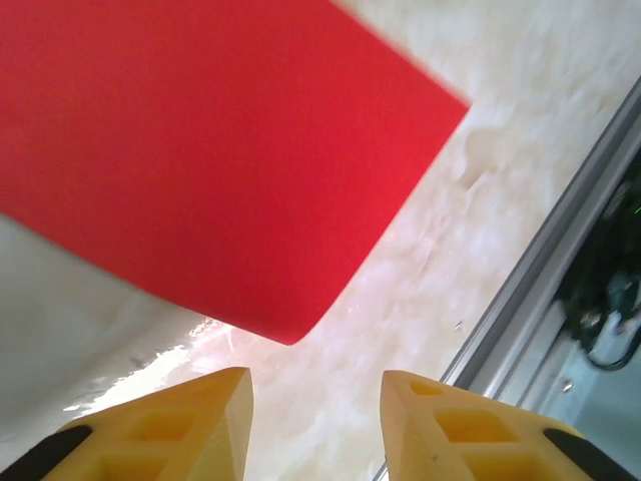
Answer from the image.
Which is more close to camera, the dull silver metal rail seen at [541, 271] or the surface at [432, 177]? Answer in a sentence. Between the dull silver metal rail seen at [541, 271] and the surface at [432, 177], the one more in the foreground is the surface at [432, 177].
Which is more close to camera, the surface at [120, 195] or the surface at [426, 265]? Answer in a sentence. Between the surface at [120, 195] and the surface at [426, 265], the one more in the foreground is the surface at [120, 195].
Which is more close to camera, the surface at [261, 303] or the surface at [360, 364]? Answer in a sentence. Between the surface at [261, 303] and the surface at [360, 364], the one more in the foreground is the surface at [261, 303].
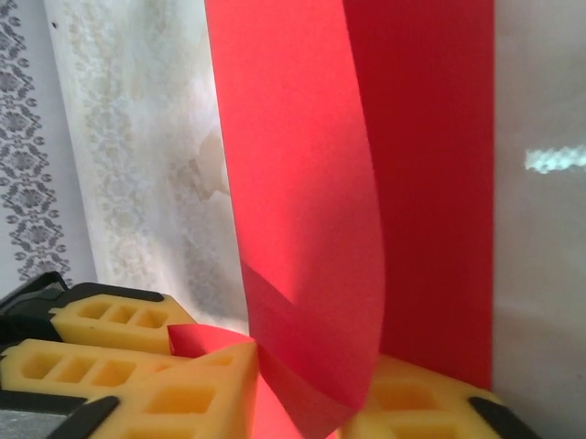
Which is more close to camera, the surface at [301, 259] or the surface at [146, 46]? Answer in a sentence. Between the surface at [301, 259] and the surface at [146, 46], the one more in the foreground is the surface at [301, 259].
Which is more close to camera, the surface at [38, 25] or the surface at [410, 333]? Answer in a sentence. Between the surface at [38, 25] and the surface at [410, 333], the one more in the foreground is the surface at [410, 333].
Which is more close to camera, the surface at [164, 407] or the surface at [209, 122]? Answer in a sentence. Between the surface at [164, 407] and the surface at [209, 122], the one more in the foreground is the surface at [164, 407].
